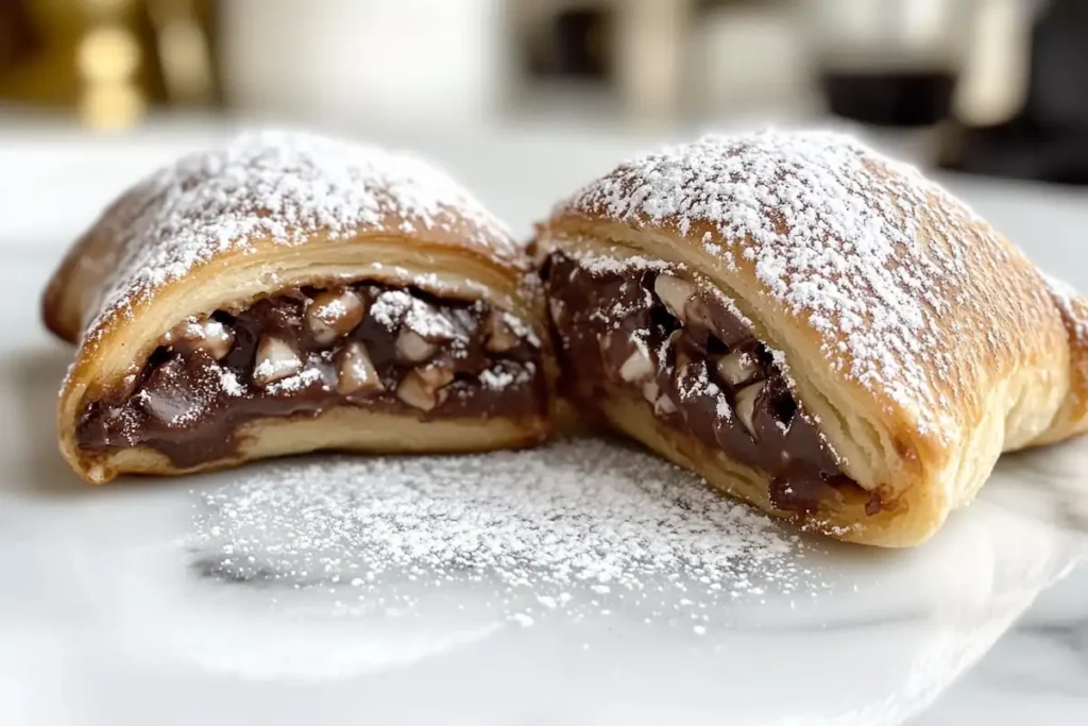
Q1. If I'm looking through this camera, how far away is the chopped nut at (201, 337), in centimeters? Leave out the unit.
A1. 28.6

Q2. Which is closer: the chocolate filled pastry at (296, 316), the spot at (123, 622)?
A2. spot at (123, 622)

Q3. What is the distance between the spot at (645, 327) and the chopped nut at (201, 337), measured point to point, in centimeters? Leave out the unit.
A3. 7.1

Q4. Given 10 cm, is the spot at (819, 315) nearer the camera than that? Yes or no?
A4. No.

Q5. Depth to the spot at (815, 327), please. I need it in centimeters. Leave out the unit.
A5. 26.3

